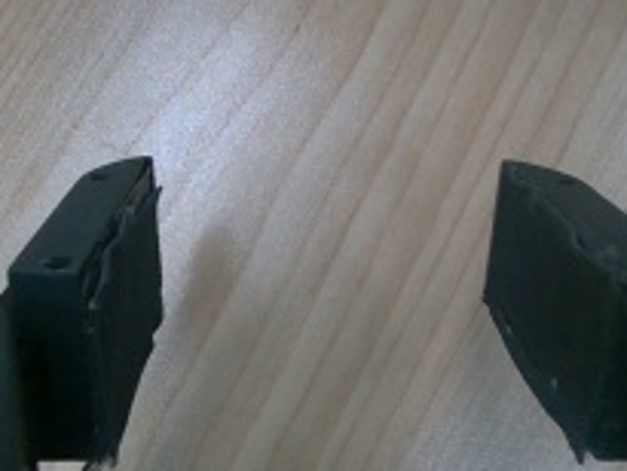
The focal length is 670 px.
Is the point at <469, 157> or the point at <567, 200> the nearer one? -> The point at <567, 200>
How far away from the viewer does the point at <68, 154> sit, in cm? -> 13 cm
in the picture how much farther away the point at <457, 389> is than the point at <555, 240>
Use cm. -> 4 cm
Along the viewing direction, how far away is the point at <16, 35>, in cm? -> 13 cm
Based on this photo, what's the distance between the point at <457, 389> and the point at <68, 154>, in cm? -> 9 cm
I'd like the distance from the camera to the point at <133, 29>. Use cm. -> 13 cm
